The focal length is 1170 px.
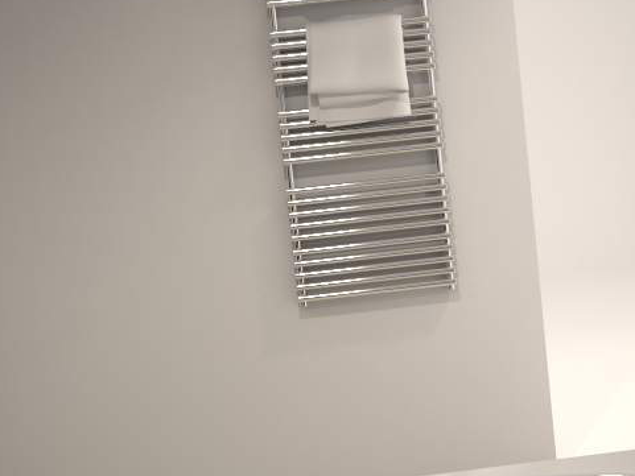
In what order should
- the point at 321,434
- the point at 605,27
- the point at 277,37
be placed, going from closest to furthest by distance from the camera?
the point at 277,37, the point at 321,434, the point at 605,27

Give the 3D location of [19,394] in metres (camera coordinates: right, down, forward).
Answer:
(-0.87, 0.46, 3.58)

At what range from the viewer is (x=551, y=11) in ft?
20.9

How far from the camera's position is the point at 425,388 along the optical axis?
3588 mm

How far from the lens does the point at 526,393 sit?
359cm

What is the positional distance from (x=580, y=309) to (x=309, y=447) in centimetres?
244

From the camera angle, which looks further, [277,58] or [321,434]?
[321,434]

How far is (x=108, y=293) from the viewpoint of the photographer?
3536 millimetres

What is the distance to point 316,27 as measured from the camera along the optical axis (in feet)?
11.0

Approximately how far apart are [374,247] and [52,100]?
3.39 feet

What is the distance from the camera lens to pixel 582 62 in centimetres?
641

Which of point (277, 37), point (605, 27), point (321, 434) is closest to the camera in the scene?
point (277, 37)

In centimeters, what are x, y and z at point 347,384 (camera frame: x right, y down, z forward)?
(9, 44, 358)

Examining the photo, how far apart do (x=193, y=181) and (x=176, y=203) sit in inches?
3.3

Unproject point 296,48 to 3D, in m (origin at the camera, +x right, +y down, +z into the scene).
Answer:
(-0.06, -0.56, 3.42)

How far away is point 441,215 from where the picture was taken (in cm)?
349

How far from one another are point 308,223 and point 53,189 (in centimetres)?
75

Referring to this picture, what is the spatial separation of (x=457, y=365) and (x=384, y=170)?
0.63 meters

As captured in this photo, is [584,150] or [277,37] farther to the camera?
[584,150]

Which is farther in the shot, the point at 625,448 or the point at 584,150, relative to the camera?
the point at 584,150

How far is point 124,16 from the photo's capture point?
341 cm

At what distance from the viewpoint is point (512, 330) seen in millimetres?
3563

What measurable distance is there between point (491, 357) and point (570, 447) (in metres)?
0.53
